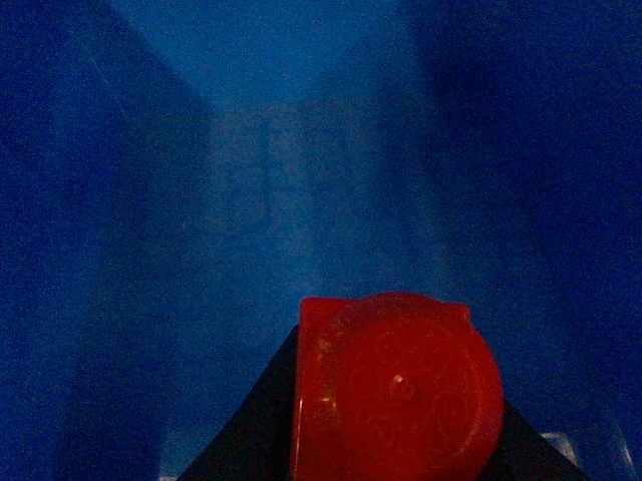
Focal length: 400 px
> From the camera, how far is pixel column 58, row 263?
24.3 centimeters from the camera.
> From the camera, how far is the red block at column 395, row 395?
6.2 centimeters from the camera.
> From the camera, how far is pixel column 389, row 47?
32.8 centimeters from the camera.
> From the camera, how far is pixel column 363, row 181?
31.2 centimeters from the camera.
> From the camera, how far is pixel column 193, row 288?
27.1 centimeters from the camera.
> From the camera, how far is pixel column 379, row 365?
6.5 centimeters from the camera.
